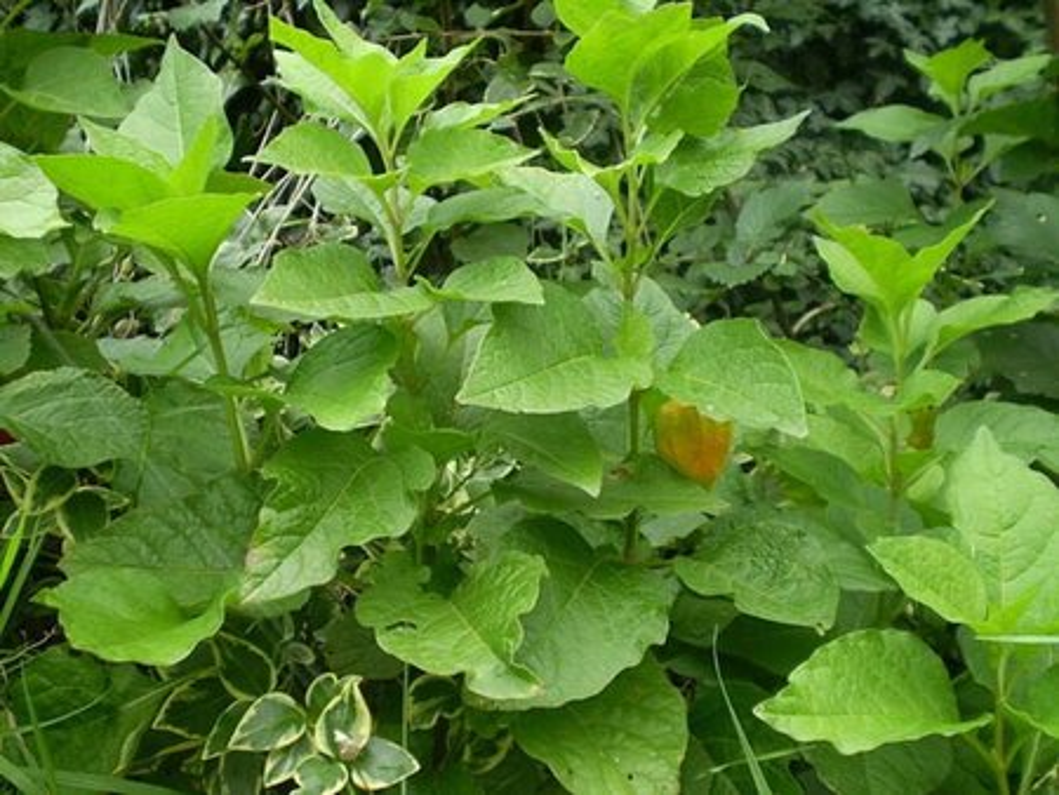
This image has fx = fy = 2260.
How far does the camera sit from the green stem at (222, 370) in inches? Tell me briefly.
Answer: Maybe 43.3in.
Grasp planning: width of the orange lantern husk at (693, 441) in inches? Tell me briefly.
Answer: It's about 1.7in across.
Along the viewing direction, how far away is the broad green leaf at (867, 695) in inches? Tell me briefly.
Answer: 40.1in.
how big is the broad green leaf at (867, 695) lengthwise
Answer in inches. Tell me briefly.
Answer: It's about 4.2in long.
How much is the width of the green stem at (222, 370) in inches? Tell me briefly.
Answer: About 0.2in, judging by the image.
